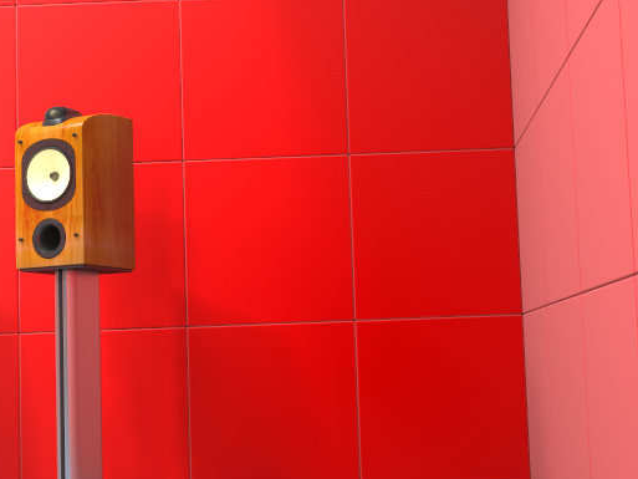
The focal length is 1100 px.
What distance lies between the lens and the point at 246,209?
3328 millimetres

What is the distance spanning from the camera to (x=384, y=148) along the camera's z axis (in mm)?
3321

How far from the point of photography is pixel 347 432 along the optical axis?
323 cm

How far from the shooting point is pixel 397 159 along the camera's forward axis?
331 cm

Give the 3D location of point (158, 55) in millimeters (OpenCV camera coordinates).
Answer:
(-485, -558, 3397)

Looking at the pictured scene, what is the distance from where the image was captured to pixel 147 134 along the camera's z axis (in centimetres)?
337

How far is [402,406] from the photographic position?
3.23 m

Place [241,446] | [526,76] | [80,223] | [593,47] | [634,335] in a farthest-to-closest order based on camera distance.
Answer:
[241,446] > [526,76] > [80,223] > [593,47] > [634,335]

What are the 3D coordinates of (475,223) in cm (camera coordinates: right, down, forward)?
(47, -5, 328)

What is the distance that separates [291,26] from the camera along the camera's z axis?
11.1 ft

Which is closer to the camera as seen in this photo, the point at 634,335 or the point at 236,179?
the point at 634,335

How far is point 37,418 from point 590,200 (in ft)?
6.22

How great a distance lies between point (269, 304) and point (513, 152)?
86 centimetres

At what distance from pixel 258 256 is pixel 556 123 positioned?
114cm

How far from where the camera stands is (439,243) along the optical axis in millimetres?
3279

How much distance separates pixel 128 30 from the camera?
341 centimetres

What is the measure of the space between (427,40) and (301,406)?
1164mm

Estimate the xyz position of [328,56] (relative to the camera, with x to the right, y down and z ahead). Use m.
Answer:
(0.03, -0.55, 3.36)

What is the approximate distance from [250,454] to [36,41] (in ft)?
4.62

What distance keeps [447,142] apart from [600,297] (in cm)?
133

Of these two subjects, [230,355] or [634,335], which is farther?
[230,355]

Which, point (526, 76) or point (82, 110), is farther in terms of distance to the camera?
point (82, 110)

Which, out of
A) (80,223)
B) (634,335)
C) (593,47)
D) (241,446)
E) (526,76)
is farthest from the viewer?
(241,446)
